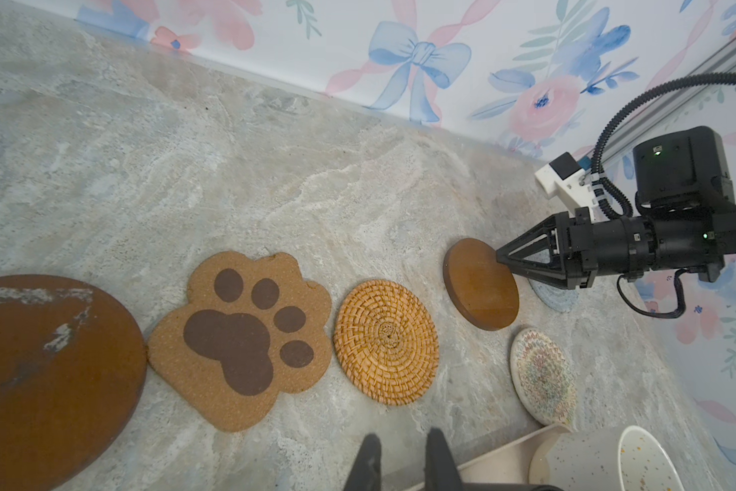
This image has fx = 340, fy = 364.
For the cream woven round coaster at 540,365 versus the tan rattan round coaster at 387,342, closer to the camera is the tan rattan round coaster.
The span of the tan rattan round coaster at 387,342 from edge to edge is 4.2 inches.
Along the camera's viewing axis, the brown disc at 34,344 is 7.1 inches out.
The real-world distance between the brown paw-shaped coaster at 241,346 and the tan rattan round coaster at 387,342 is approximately 4.7 inches.
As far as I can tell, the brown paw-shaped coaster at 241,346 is 9.3 inches from the camera.
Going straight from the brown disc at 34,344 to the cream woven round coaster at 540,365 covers 16.8 inches.
